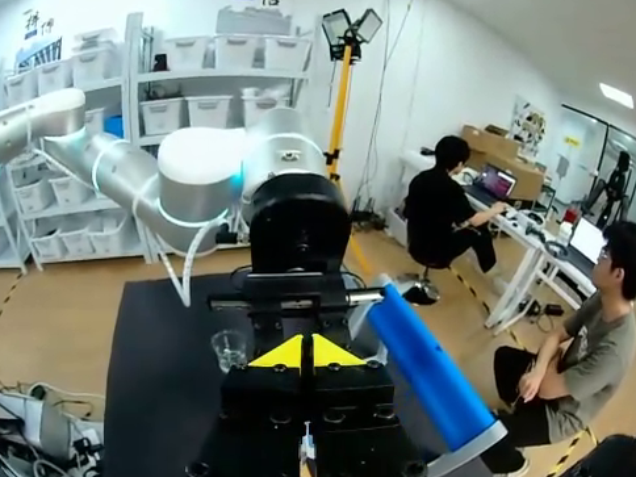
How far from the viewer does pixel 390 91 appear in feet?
7.694

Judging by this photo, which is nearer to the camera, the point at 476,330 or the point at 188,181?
the point at 188,181

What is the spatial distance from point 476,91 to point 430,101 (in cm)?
80.2

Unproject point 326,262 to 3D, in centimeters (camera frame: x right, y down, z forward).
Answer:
(0.6, 1.7, 19.5)

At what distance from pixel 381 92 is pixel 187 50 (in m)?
1.757

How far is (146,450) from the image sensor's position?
1.039 ft

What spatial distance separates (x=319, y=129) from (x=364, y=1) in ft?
4.360

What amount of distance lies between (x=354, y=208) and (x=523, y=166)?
7.396 ft

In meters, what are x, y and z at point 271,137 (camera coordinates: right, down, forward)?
(-0.053, -0.116, 0.301)

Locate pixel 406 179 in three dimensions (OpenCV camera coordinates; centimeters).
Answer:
(90.4, -60.0, 268.5)

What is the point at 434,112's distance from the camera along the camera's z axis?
2.610 meters

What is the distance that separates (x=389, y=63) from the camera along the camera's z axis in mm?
2185

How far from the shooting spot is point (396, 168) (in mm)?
2814

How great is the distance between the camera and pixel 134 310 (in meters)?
0.596

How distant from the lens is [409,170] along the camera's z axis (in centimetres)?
257.4

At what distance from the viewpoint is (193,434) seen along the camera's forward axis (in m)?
0.376

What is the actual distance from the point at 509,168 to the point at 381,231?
168.2cm

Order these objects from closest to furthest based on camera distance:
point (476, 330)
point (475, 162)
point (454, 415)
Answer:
1. point (454, 415)
2. point (476, 330)
3. point (475, 162)

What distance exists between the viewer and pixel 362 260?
7.334 feet

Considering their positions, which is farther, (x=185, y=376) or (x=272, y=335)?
(x=185, y=376)

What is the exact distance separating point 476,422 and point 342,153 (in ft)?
8.229

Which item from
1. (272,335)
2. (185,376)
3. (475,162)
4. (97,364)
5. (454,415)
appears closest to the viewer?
(272,335)

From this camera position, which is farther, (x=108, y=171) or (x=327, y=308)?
(x=108, y=171)
